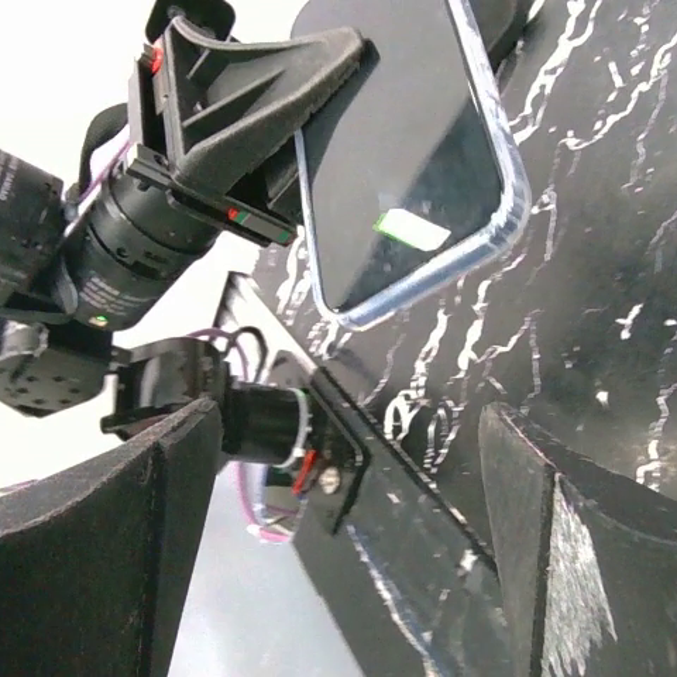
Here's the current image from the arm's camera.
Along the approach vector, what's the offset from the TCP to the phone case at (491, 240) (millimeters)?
Around 38 millimeters.
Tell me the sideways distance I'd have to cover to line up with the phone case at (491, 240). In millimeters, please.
37 millimeters right.
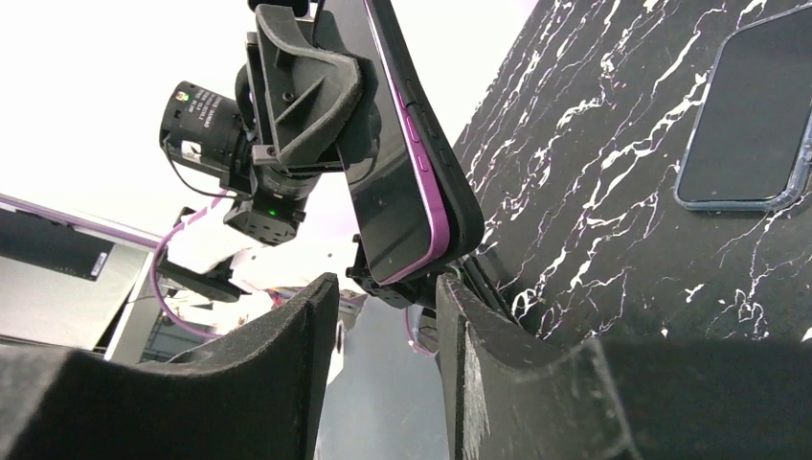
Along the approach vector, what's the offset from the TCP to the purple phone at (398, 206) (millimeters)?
Around 35 millimeters.
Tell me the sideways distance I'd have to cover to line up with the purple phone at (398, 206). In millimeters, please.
5 millimeters right.
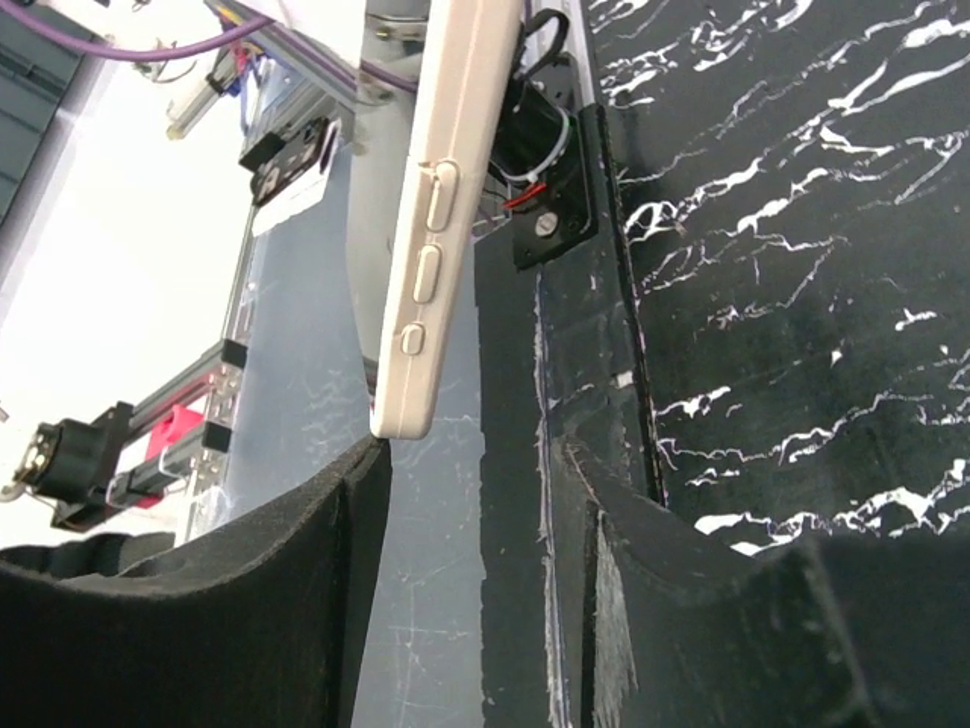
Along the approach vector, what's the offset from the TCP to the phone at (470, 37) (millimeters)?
Around 6 millimeters.
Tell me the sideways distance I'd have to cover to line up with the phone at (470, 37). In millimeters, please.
4 millimeters right.
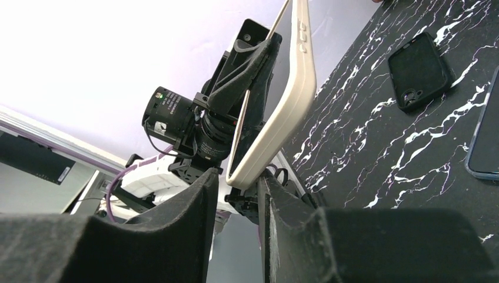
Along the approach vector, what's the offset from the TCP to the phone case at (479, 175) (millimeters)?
Around 58 millimeters.
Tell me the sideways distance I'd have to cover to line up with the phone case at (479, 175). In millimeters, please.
248 millimeters right.
